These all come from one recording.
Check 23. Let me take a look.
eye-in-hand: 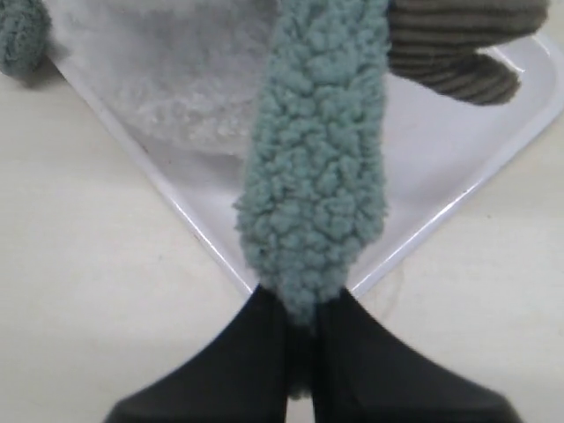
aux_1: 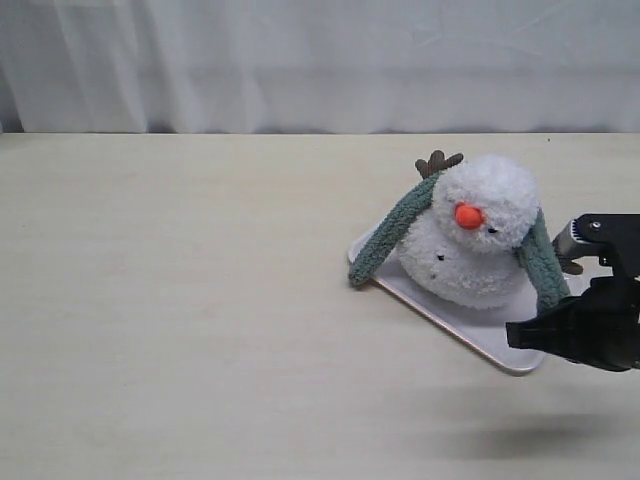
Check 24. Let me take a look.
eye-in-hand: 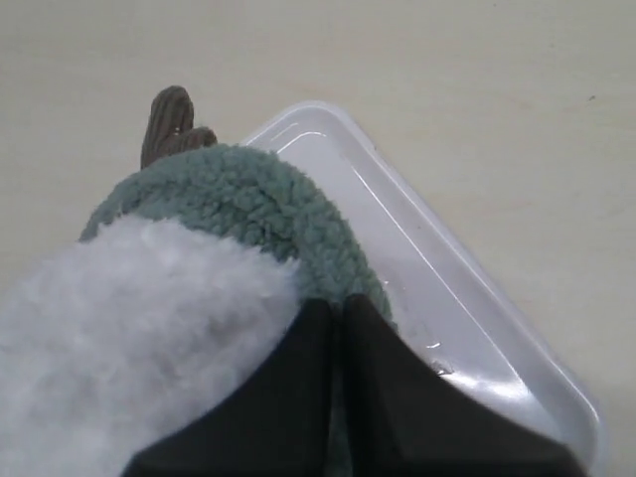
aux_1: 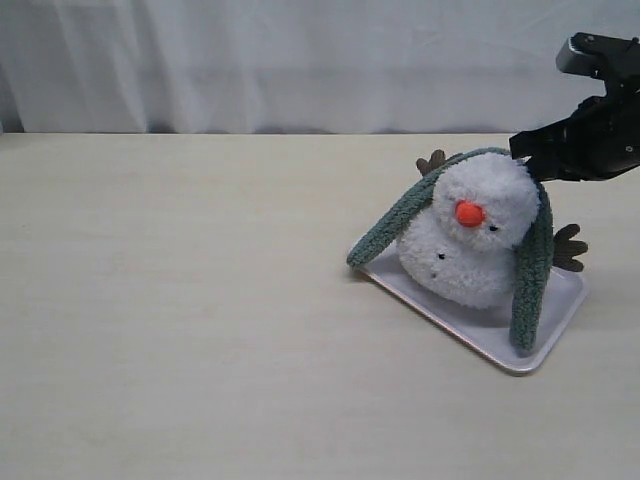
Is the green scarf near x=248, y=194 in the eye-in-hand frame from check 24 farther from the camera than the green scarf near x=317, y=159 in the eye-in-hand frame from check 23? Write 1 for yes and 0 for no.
1
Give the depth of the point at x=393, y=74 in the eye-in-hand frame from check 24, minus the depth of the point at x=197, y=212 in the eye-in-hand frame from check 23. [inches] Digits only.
4.0
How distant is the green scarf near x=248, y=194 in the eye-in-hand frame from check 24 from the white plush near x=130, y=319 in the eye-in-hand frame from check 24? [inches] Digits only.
1.8
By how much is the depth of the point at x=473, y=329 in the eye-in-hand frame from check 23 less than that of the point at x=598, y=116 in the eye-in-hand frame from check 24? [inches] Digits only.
3.5
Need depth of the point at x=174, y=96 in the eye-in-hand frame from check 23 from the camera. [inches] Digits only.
5.8
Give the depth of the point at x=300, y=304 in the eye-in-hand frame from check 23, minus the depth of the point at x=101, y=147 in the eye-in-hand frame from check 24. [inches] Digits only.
-10.2
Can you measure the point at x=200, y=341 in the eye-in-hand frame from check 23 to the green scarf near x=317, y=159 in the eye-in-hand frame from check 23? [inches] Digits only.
5.7
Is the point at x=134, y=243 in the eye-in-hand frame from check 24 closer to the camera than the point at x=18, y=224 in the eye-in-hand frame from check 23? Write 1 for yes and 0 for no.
1
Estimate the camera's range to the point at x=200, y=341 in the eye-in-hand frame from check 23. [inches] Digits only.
8.1
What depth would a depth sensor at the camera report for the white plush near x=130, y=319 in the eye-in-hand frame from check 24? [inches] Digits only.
4.6
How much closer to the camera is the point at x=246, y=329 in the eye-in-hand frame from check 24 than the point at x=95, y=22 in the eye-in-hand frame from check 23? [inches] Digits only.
0.9
